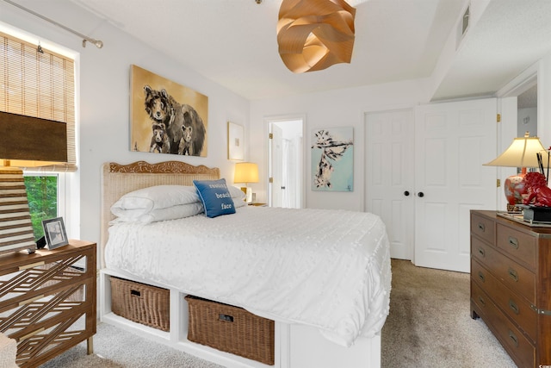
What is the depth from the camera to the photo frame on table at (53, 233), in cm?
162.1
